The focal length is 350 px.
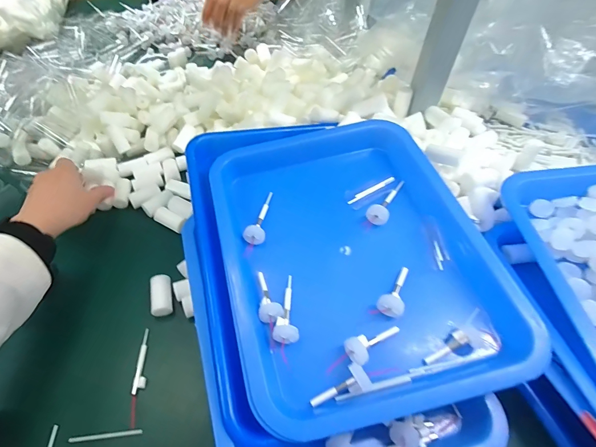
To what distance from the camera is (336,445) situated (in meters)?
0.262

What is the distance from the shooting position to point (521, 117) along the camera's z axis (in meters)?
0.567

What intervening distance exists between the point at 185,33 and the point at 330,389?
0.749 meters

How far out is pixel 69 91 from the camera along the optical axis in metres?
0.500

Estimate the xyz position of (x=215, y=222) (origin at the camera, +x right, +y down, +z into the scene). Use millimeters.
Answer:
(-82, -1, 334)

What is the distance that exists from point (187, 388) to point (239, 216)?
170mm

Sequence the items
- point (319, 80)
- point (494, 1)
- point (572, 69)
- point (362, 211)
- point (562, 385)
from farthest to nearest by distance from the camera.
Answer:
1. point (319, 80)
2. point (572, 69)
3. point (494, 1)
4. point (362, 211)
5. point (562, 385)

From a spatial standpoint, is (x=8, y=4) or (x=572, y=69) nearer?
(x=572, y=69)

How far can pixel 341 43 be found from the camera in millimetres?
680

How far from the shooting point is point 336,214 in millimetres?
368

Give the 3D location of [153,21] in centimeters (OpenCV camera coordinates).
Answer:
(-32.1, -44.6, 73.9)

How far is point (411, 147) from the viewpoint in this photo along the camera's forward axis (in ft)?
1.283

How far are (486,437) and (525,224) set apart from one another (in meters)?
0.199

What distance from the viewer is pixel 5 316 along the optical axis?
0.252 m

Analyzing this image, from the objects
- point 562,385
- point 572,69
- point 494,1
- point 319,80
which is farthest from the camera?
point 319,80

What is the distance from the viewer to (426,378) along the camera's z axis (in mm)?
279

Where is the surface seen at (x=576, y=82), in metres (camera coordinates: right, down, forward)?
(0.356, -0.183, 0.495)

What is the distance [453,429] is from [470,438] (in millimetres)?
15

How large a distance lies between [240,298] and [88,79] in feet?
1.750

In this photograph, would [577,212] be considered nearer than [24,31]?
Yes

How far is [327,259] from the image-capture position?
13.45 inches

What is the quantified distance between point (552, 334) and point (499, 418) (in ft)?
0.278

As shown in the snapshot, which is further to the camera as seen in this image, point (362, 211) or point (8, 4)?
point (8, 4)
